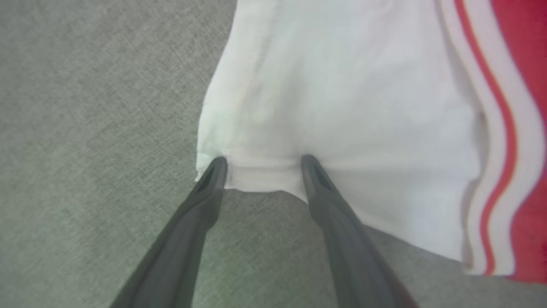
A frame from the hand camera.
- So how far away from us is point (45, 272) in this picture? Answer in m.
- 0.101 m.
